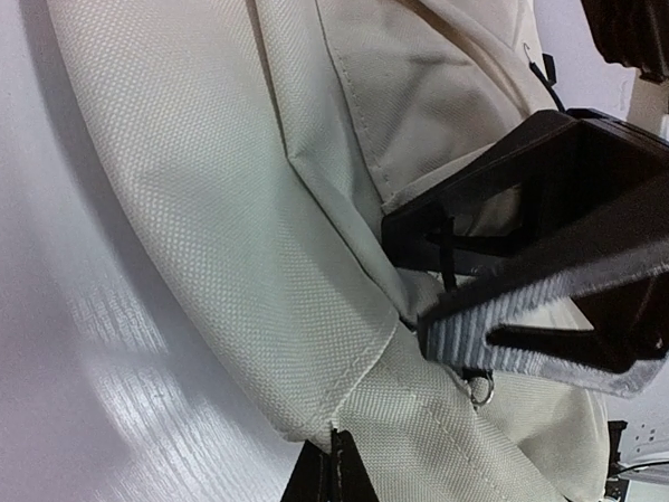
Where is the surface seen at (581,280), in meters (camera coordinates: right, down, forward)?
(0.052, 0.006, 0.068)

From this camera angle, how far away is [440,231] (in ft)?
0.386

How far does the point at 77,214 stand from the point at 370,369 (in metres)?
0.081

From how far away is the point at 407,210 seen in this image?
11.3 cm

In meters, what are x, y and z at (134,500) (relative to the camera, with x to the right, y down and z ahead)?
(-0.058, 0.072, 0.083)

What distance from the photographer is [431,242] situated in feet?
0.386

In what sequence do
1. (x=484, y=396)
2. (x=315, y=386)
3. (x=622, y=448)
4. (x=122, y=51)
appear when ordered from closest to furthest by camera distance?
(x=122, y=51) → (x=315, y=386) → (x=484, y=396) → (x=622, y=448)

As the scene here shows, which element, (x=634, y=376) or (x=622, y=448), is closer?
(x=634, y=376)

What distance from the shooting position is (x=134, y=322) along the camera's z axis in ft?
0.289

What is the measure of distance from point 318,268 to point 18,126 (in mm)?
82

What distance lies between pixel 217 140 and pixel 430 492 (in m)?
0.111

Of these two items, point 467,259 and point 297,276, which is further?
point 467,259

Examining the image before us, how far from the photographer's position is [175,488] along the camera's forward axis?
0.306 feet

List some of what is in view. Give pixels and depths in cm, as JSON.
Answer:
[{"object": "bag", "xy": [266, 212], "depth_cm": 8.6}]

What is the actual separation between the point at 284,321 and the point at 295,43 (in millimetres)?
72

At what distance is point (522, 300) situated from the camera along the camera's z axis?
74 mm

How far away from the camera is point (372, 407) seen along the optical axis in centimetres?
9.0

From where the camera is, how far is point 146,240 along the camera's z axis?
6.7cm
